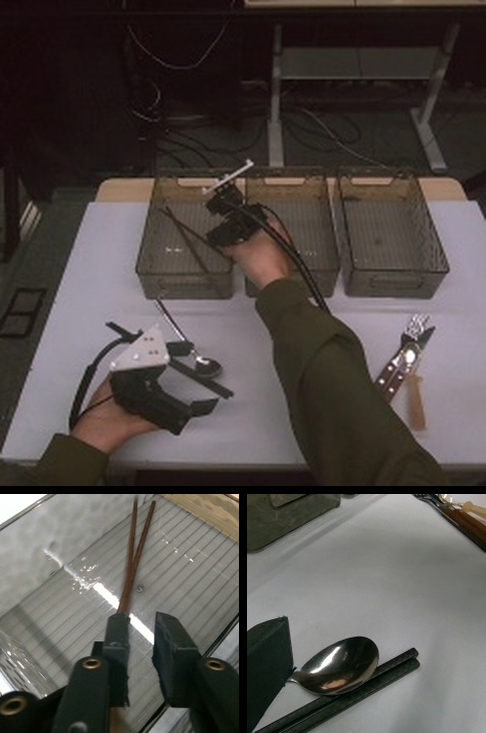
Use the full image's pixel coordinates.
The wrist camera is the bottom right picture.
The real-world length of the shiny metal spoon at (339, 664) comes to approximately 5.0 cm.
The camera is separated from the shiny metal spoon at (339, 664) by 13.6 cm.
